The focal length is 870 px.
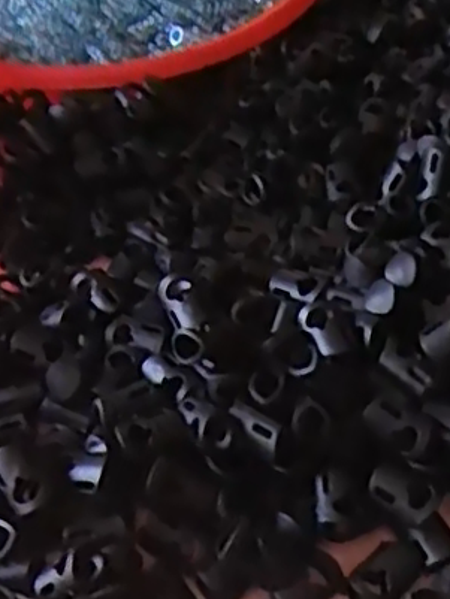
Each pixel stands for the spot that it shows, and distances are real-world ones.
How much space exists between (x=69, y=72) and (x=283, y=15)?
97 millimetres

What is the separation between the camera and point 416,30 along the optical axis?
1.279 feet

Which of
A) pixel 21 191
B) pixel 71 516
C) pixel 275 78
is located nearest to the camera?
pixel 71 516

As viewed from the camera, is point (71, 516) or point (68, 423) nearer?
point (71, 516)

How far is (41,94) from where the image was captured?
36.8 centimetres

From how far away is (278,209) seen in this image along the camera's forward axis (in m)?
0.331

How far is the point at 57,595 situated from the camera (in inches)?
8.94

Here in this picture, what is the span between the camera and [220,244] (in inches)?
12.62

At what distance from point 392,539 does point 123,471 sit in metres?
0.081

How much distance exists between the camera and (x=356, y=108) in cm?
35.6

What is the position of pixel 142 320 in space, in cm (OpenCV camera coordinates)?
(-2.7, 0.7, 28.2)

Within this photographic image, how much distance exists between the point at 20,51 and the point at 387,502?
10.10 inches

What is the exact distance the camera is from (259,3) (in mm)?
398

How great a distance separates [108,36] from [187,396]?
0.633 feet

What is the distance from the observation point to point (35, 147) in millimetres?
334

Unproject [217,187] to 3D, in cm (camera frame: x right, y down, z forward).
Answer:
(-0.3, -4.3, 34.1)

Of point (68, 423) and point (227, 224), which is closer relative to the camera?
point (68, 423)

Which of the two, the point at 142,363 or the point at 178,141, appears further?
the point at 178,141

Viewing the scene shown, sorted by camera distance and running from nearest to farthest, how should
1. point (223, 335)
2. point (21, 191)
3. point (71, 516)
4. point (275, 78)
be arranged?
point (71, 516) < point (223, 335) < point (21, 191) < point (275, 78)

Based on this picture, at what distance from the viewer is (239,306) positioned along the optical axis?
0.273m

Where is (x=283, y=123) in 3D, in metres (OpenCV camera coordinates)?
(0.023, -0.069, 0.351)

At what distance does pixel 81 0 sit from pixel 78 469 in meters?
0.236

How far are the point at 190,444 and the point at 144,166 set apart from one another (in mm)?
132
